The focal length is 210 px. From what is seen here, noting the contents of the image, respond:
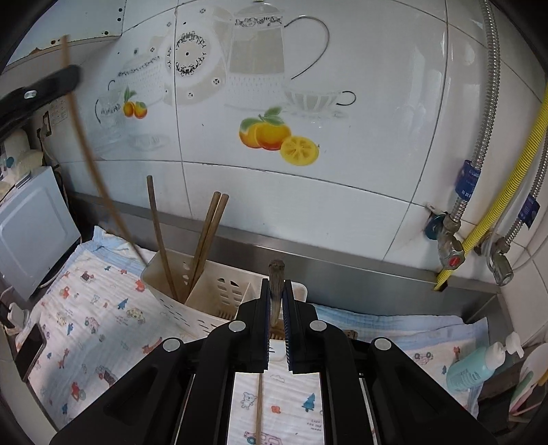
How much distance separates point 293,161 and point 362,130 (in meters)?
0.091

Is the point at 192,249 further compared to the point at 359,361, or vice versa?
the point at 192,249

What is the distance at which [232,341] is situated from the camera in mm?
71

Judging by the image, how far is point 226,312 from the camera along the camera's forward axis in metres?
0.312

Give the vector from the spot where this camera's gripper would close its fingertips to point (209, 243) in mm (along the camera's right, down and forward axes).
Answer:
(-72, -25, 96)

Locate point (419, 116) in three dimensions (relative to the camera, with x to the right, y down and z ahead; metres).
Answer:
(0.160, -0.128, 0.163)

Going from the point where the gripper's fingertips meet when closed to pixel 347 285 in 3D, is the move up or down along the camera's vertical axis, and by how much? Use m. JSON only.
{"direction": "down", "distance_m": 0.048}

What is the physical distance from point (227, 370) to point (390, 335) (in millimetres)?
367

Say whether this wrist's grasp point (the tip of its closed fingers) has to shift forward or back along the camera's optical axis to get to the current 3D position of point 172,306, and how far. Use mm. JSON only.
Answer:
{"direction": "forward", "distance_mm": 98}

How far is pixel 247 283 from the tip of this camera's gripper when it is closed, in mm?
130

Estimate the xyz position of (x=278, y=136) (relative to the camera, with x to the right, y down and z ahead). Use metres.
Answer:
(0.006, -0.113, 0.231)

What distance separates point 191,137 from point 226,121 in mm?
60

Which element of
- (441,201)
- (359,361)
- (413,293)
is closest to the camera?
(359,361)

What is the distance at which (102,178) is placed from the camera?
0.366m

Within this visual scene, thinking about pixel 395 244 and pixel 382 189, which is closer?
pixel 382 189

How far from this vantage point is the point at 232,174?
28.1cm

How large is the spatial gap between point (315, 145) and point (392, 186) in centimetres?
10.8

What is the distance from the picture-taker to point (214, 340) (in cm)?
6.9

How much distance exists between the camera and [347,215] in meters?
0.272

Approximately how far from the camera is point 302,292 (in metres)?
0.224

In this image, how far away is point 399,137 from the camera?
0.188m

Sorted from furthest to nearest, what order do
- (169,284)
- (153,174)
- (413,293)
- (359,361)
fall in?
(153,174) > (413,293) > (169,284) > (359,361)

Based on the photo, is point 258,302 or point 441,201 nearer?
point 258,302

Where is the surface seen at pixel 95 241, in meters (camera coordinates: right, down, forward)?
(-0.493, 0.024, 0.430)

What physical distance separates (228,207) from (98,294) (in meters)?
0.357

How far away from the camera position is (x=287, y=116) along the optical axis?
8.39 inches
